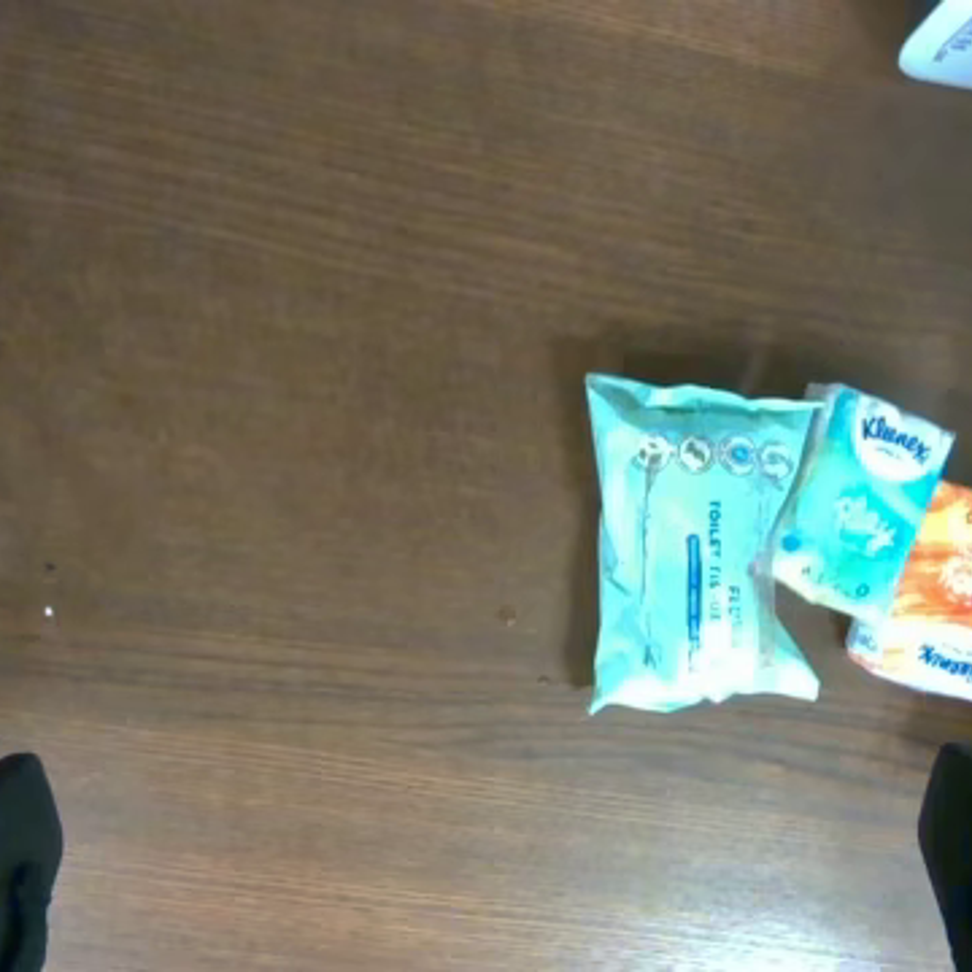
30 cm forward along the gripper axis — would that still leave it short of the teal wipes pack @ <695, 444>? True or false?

false

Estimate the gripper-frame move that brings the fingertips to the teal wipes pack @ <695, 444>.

It's 6.9 cm to the right, 4.7 cm down and 20.7 cm forward in the gripper's frame.

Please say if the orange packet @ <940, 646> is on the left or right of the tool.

Right for the orange packet @ <940, 646>.

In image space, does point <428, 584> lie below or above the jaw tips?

Point <428, 584> appears above the jaw tips in the photo.

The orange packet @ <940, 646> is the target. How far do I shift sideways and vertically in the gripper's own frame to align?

The alignment correction needed for the orange packet @ <940, 646> in the gripper's own frame is 16.3 cm to the right and 12.0 cm down.

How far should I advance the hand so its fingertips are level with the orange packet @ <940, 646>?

Approx. 19.1 cm.

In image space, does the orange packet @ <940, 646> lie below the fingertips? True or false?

False.

